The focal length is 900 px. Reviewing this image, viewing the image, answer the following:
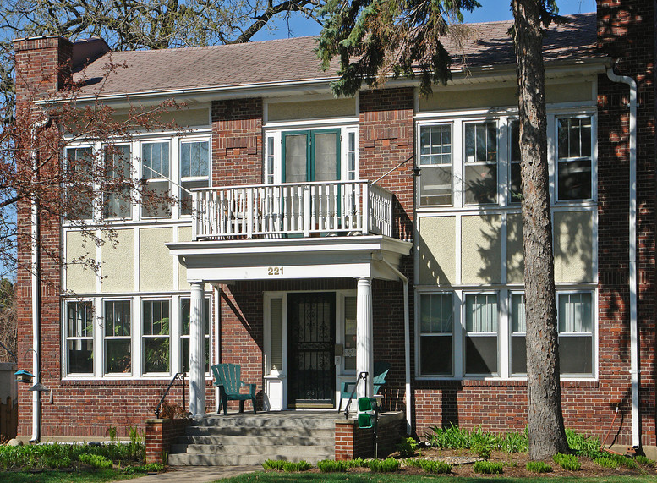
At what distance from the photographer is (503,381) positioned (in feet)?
55.0

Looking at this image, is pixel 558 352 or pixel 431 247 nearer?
pixel 558 352

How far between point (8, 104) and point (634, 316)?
10.9m

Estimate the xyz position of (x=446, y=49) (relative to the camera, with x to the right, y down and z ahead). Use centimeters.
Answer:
(250, -406, 1905)

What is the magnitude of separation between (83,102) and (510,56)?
8866 millimetres

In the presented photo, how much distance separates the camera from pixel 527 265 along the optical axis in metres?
14.4

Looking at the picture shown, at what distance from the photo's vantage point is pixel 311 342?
714 inches

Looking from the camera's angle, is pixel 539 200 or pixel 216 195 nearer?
pixel 539 200

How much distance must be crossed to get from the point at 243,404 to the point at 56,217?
5.77 metres

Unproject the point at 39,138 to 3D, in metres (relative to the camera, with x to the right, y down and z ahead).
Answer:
(-3.67, -1.31, 11.58)

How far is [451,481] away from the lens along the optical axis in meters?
11.8

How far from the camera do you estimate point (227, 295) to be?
60.5ft

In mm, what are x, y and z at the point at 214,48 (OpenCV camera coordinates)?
(-2841, -4801, 22590)

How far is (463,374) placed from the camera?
17.1 metres

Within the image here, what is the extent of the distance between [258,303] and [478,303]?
14.4ft

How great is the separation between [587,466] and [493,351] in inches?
156

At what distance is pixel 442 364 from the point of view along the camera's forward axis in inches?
679

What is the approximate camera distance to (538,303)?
14187mm

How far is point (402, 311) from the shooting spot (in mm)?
17466

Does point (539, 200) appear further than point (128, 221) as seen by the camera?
No

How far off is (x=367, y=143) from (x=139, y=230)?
516 cm
